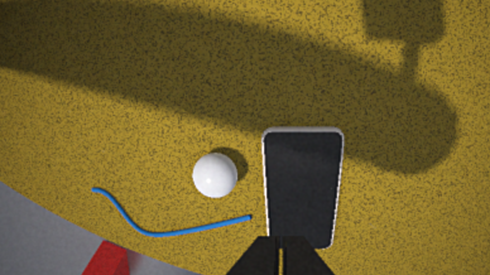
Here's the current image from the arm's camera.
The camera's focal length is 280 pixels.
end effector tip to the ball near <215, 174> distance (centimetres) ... 14
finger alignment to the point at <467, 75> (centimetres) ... right: 18 and up: 4
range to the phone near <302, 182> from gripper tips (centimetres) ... 17
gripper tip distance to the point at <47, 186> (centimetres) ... 40
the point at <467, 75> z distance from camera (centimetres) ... 23
